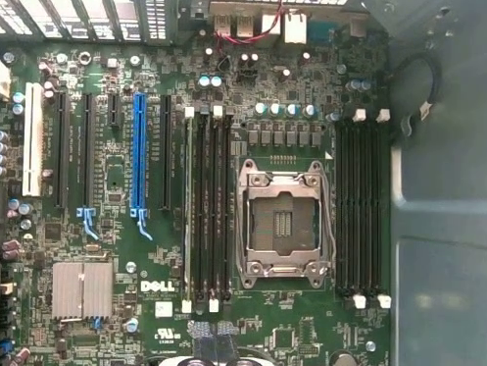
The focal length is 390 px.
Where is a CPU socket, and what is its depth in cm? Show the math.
Position in the image: (279, 205)
Opposite edges: (281, 171), (283, 276)
Size in pixels = √((283 − 281)² + (276 − 171)²) = 105 px
Real size ≈ 8.4 cm
Distance = focal length × real size / size in pixels = 390 × 8.4 / 105 = 31.2 cm
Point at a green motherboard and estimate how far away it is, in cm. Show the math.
Position in the image: (121, 280)
Opposite edges: (9, 212), (335, 207)
Size in pixels = √((335 − 9)² + (212 − 207)²) = 326 px
Real size ≈ 25.9 cm
Distance = focal length × real size / size in pixels = 390 × 25.9 / 326 = 31.0 cm
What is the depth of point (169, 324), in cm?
30.6
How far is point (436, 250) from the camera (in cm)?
26.7
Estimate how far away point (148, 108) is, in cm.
31.2
